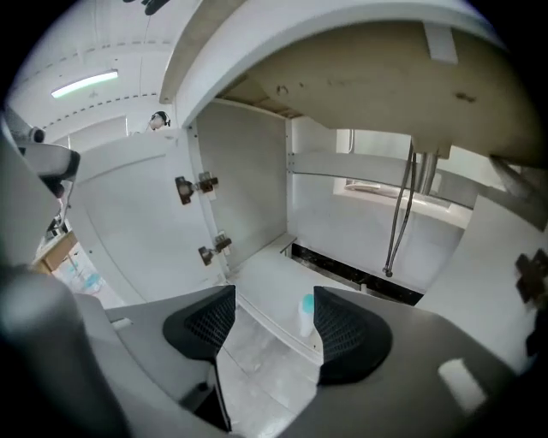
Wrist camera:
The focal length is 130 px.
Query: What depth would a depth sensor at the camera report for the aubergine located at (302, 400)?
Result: This photo doesn't show any aubergine.
